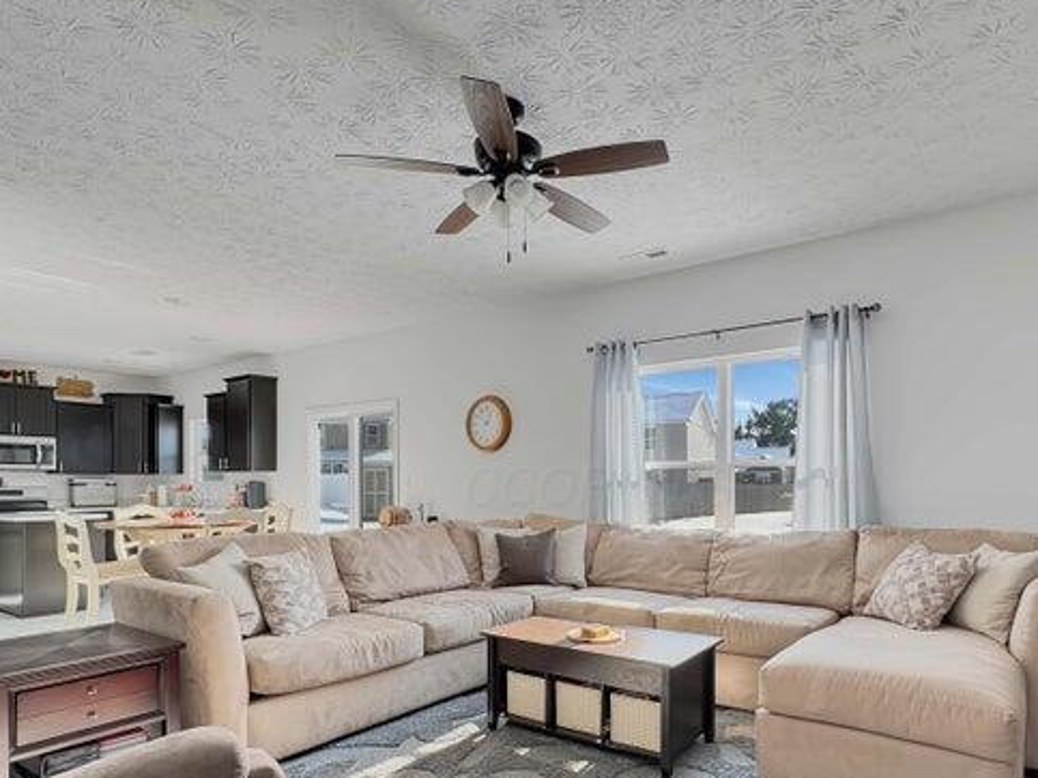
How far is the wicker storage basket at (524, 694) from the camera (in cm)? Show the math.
Edges: (527, 674), (527, 721)
True span: about 21.4 cm
Span in pixels = 721 - 674 = 47 px
Focal length: about 670 px
Depth = focal length * true span / span in pixels = 670 * 21.4 / 47 = 305.1 cm
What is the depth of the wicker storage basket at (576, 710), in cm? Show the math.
Edges: (578, 685), (578, 733)
True span: about 20.7 cm
Span in pixels = 733 - 685 = 48 px
Depth = focal length * true span / span in pixels = 670 * 20.7 / 48 = 288.9 cm
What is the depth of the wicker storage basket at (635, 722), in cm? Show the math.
Edges: (635, 696), (635, 749)
True span: about 21.4 cm
Span in pixels = 749 - 696 = 53 px
Depth = focal length * true span / span in pixels = 670 * 21.4 / 53 = 270.5 cm
